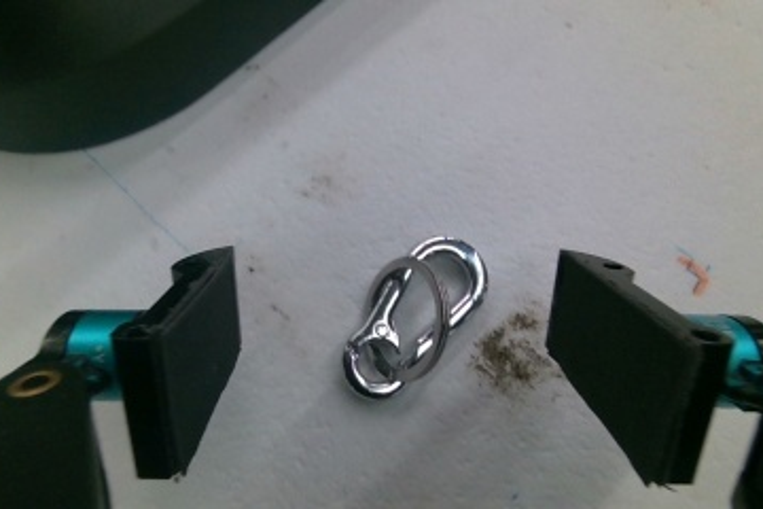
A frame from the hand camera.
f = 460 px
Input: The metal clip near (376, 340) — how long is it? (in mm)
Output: It's about 49 mm long.
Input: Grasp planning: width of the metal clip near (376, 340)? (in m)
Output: Around 0.024 m, I'd say.
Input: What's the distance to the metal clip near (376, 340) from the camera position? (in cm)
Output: I'd say 11.8 cm.
